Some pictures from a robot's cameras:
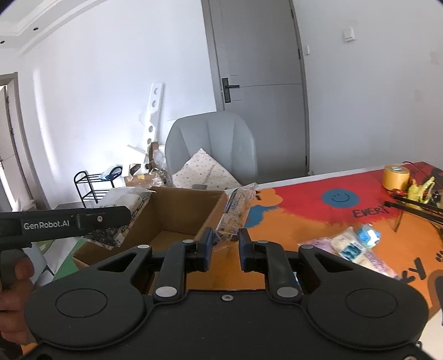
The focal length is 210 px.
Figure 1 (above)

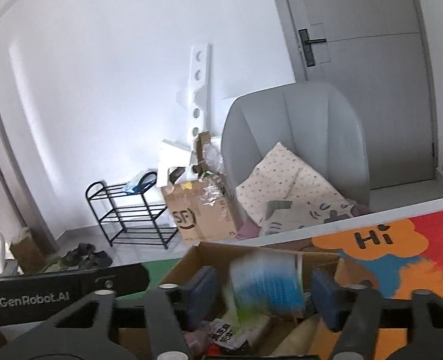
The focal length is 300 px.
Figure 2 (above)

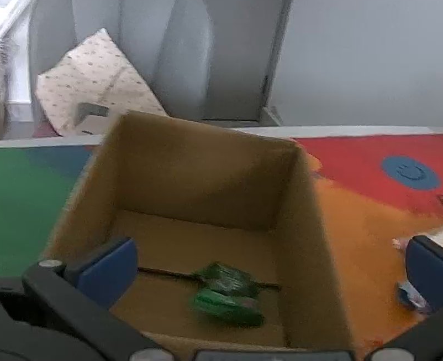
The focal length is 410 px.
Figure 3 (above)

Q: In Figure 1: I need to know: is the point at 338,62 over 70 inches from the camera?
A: no
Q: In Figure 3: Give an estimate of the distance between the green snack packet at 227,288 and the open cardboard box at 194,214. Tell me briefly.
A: Just about 4.2 inches.
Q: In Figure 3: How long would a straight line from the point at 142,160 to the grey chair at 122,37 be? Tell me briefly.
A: 29.8 inches
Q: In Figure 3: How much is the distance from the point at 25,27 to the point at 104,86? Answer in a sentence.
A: I get 36.4 inches.
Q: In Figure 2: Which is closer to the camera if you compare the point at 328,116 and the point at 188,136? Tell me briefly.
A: The point at 328,116, I think.
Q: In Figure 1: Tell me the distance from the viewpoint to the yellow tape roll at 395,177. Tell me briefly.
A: Somewhere near 15.4 inches.
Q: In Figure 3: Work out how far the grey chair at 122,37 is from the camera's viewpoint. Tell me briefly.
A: 38.9 inches or so.
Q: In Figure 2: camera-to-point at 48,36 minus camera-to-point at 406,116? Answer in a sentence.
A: The point at 48,36 sits 11.0 inches further back.
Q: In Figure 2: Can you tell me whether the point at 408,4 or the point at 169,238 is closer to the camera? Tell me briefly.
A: the point at 408,4
